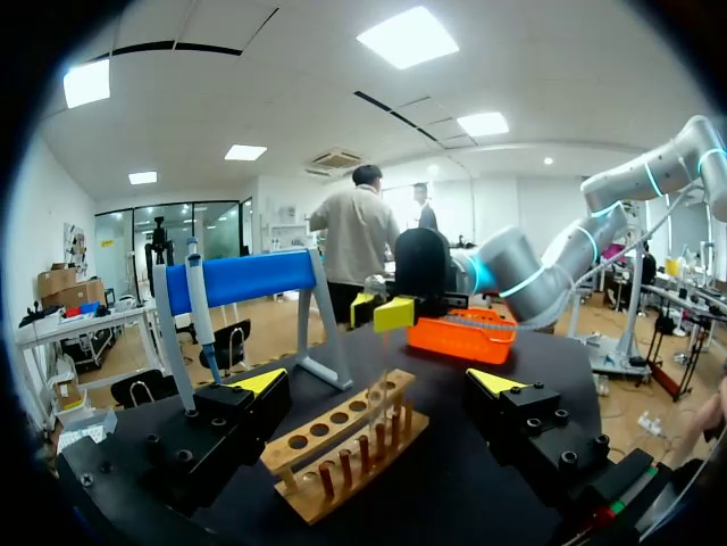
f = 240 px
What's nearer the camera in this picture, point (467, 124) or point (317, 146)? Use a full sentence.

From the camera's viewpoint, the closer of point (467, 124) and point (317, 146) is point (467, 124).

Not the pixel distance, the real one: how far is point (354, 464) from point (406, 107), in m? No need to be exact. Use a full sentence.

The direct distance between point (354, 464) and point (406, 107) works out to 3.1 m.

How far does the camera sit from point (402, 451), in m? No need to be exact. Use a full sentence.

From the viewpoint of this photo, point (402, 451) is 0.3 m away.

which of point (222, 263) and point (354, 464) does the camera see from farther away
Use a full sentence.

Comparing point (354, 464) and point (222, 263), the more distant object is point (222, 263).

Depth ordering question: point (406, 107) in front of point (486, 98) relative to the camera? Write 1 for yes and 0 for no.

0

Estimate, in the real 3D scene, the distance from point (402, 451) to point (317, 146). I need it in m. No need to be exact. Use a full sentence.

The estimated distance from point (317, 146) to point (402, 451) is 4.0 m.

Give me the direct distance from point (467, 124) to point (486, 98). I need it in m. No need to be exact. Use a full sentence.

The actual distance between point (467, 124) and point (486, 98) is close to 0.7 m.

